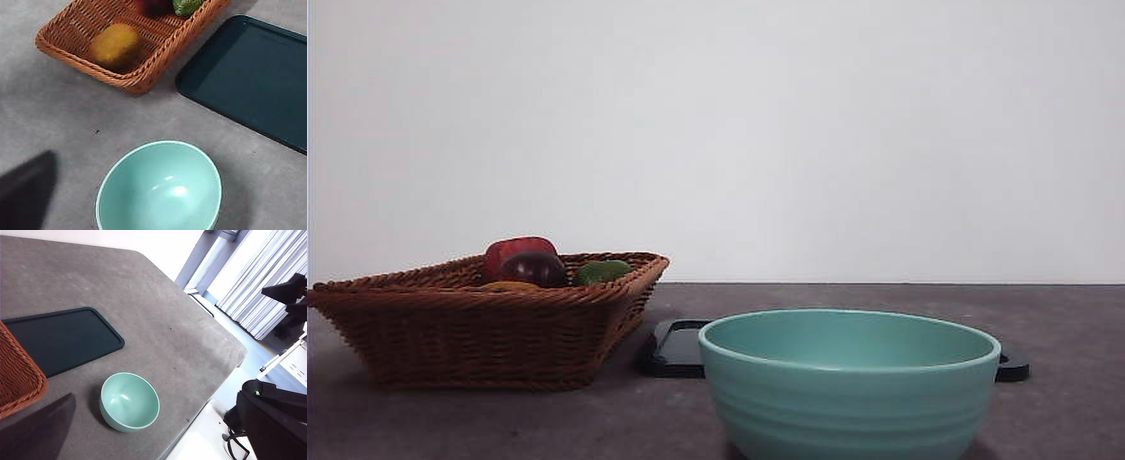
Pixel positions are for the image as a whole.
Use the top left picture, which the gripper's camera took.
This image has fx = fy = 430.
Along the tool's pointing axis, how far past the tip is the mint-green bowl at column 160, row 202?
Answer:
26.5 centimetres
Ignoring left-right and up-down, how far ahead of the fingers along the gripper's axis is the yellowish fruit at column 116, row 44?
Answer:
41.6 centimetres
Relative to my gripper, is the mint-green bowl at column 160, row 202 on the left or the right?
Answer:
left
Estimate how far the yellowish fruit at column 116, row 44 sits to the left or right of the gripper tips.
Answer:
11.3 centimetres to the left
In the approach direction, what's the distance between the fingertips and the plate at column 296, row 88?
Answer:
37.6 centimetres
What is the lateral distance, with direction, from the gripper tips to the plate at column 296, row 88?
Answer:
11.4 centimetres to the right
